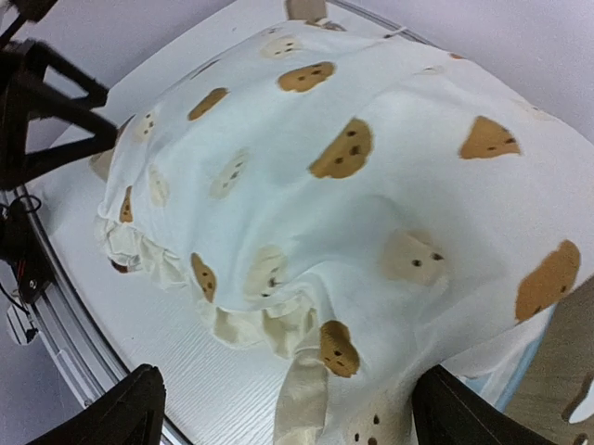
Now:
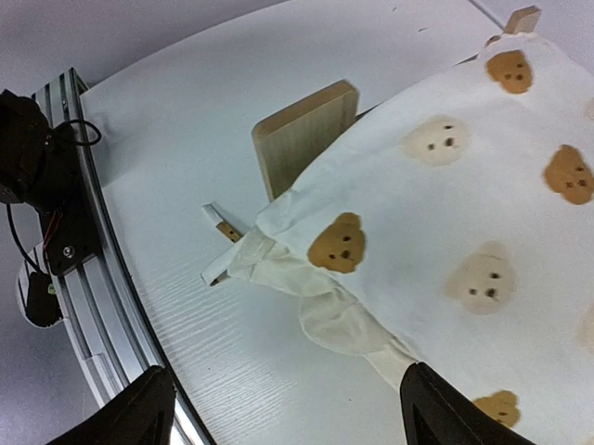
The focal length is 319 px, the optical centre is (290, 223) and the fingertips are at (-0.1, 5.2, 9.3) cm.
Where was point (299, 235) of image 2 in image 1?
[115, 210]
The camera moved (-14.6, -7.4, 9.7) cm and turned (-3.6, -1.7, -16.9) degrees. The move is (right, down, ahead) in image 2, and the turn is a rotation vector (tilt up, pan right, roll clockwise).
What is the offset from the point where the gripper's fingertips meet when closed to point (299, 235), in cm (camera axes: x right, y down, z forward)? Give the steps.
In image 1: (115, 210)
Lens distortion: too large to triangulate
Depth by eye ≈ 18.7 cm
Right of the camera = (x - centre x) * depth / focal length = (299 - 290) * 18.7 / 319 = 0.5 cm
Down from the camera = (y - centre y) * depth / focal length = (235 - 223) * 18.7 / 319 = 0.7 cm
Offset = (right, down, depth) - fingertips = (0.5, 0.7, 18.7) - (-0.1, 5.2, 9.3) = (0.6, -4.5, 9.4) cm
Would the fingertips close on that exact spot? no
